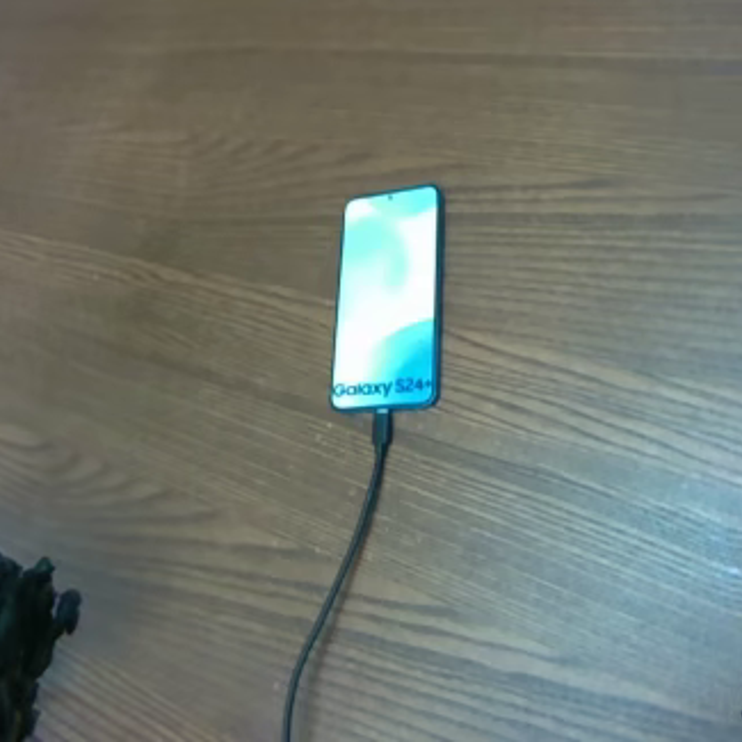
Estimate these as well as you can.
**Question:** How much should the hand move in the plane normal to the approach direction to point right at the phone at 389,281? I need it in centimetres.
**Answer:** left: 1.8 centimetres, then down: 11.2 centimetres

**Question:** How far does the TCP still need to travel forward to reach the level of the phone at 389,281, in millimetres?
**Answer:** around 405 millimetres

